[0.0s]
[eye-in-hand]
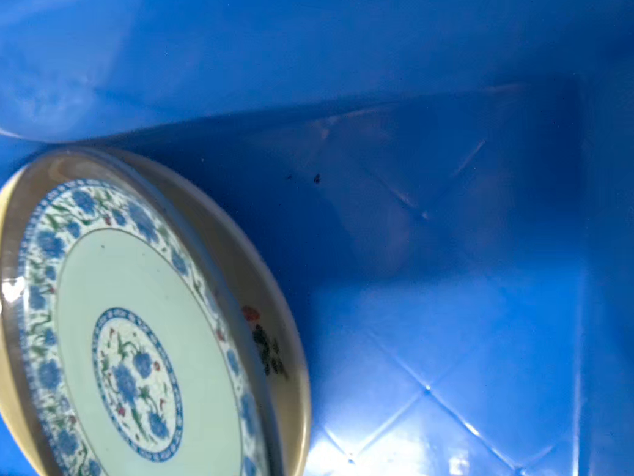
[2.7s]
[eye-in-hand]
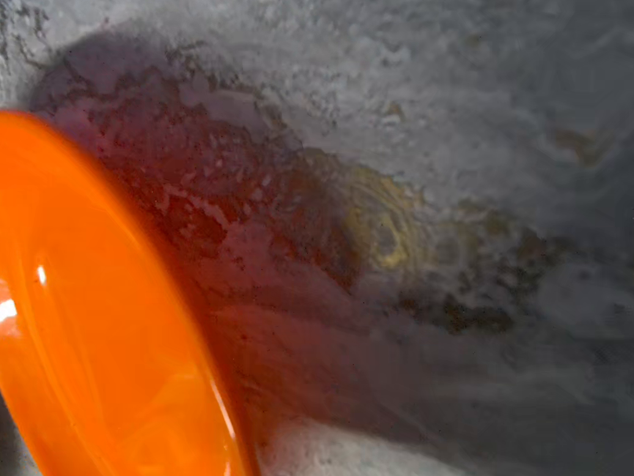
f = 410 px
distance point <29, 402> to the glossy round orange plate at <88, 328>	5.2 cm
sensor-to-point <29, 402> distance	14.7 cm
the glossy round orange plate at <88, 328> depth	13.1 cm
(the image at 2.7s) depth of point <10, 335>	14.3 cm
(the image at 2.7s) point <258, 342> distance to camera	11.2 cm
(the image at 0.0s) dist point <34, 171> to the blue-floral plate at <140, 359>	6.8 cm
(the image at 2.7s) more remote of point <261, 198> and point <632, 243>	point <261, 198>
